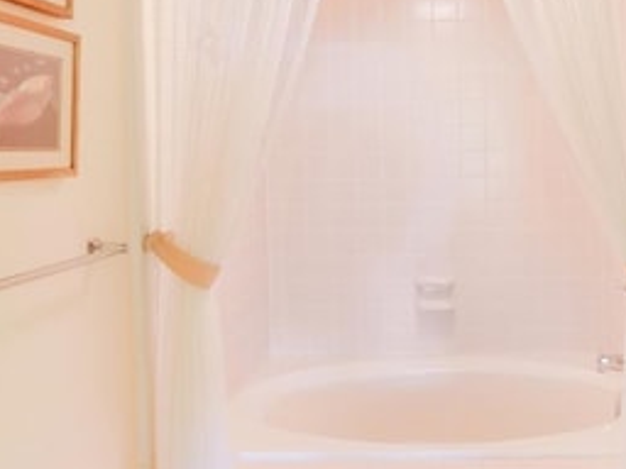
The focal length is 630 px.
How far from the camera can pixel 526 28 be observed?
164cm

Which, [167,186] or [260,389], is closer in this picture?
[167,186]

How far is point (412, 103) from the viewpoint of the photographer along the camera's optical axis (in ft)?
8.84

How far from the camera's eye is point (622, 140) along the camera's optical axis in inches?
62.3

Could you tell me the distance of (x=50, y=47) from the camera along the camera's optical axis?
1.49 meters

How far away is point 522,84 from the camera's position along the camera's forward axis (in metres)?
2.57

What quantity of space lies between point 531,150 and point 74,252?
1786 millimetres

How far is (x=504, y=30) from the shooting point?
8.38 feet

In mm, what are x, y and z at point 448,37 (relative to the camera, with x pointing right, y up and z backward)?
(592, 860, -2612)

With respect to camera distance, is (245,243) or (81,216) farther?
(245,243)

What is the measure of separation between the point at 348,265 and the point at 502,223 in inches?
27.8

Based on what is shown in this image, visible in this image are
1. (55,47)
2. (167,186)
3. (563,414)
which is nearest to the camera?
(55,47)

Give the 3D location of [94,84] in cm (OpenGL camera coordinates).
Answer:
(-53, 40, -176)

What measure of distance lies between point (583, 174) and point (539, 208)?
99 centimetres

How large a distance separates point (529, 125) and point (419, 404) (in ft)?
4.18

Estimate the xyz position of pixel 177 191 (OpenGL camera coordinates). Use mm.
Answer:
(-349, 132, -1888)

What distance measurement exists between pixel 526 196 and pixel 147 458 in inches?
65.9

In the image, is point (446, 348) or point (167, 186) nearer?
point (167, 186)

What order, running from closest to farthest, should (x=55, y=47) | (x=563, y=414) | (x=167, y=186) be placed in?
(x=55, y=47), (x=167, y=186), (x=563, y=414)

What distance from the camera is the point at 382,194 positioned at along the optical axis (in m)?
2.79

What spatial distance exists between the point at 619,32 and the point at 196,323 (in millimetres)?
1417

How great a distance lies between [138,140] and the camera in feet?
6.29

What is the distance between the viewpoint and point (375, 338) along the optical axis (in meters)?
2.88
